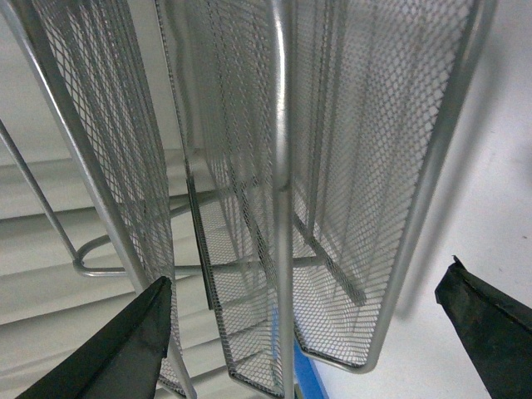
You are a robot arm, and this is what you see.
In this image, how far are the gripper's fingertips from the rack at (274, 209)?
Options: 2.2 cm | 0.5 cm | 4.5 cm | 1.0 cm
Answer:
2.2 cm
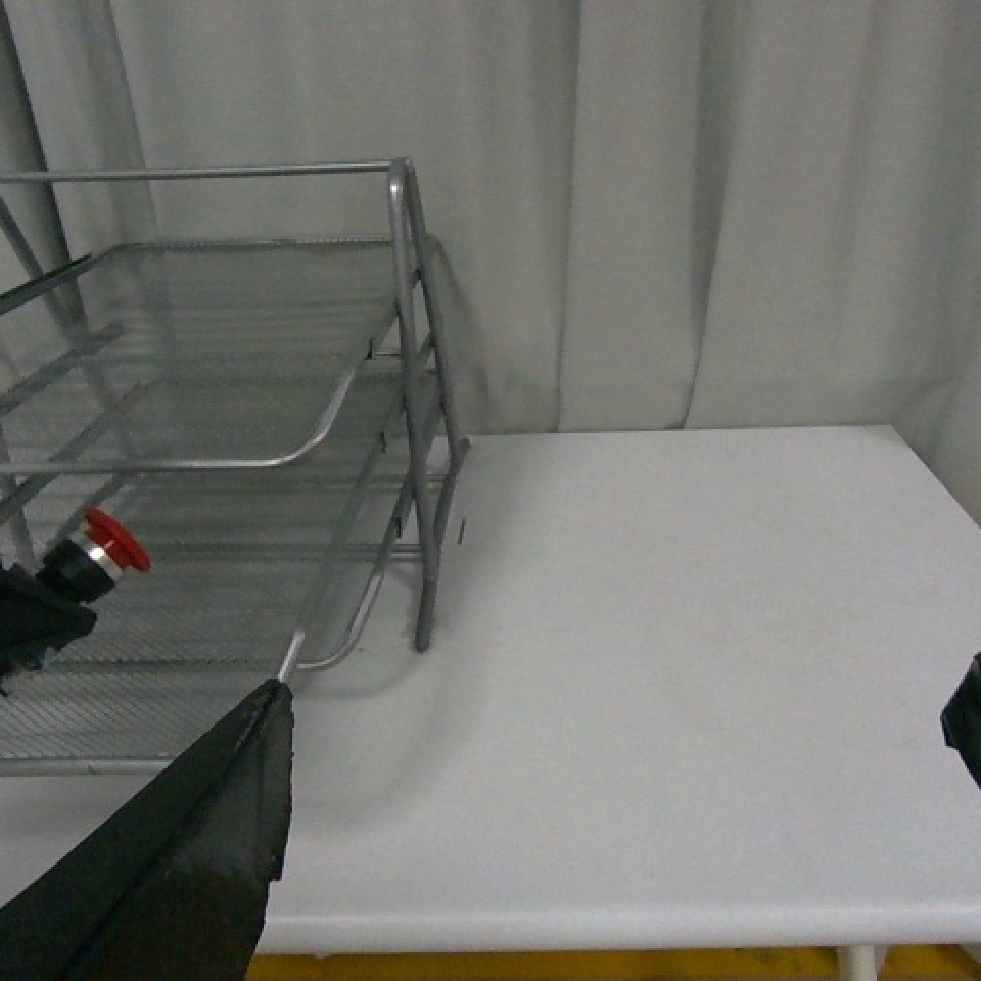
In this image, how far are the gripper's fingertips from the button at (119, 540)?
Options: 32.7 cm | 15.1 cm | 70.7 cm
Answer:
32.7 cm
